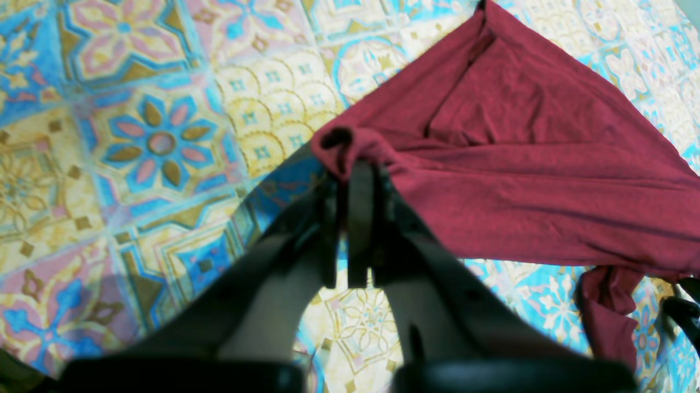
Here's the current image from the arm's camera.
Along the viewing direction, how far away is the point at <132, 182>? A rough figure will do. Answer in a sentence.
From where the picture was taken, the point at <132, 182> is about 19 cm away.
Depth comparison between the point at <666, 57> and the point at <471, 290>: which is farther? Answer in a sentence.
Of the point at <666, 57> and the point at <471, 290>, the more distant from the viewpoint is the point at <666, 57>.
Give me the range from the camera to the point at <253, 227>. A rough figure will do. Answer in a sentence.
The estimated depth of the point at <253, 227> from the camera is 21 cm.
